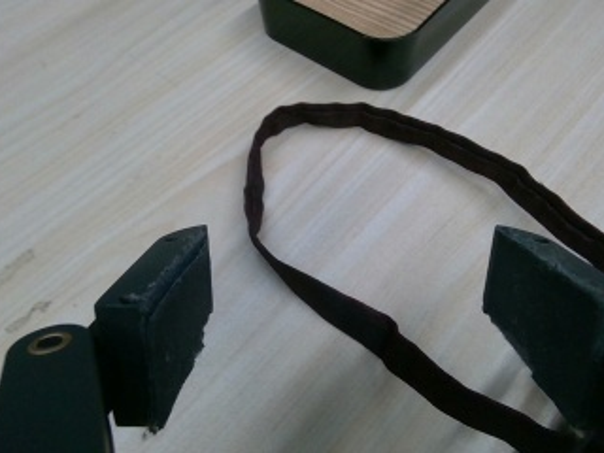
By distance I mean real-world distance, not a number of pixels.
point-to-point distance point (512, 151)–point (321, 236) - 3.8 inches
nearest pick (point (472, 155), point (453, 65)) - point (472, 155)
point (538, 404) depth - 5.3 inches
